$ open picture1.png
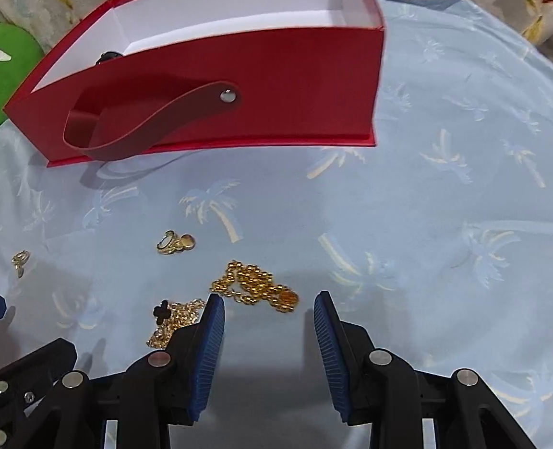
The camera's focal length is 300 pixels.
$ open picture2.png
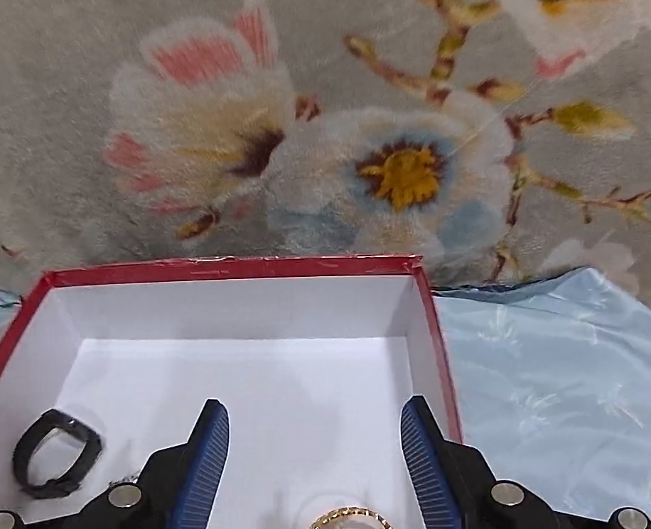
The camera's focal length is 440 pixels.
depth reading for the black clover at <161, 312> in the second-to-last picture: 14 cm
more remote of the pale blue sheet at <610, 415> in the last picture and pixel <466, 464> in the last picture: The pale blue sheet at <610, 415> in the last picture
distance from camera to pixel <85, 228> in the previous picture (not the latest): 19 cm
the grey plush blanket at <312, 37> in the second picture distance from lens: 28 cm
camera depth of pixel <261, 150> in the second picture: 35 cm
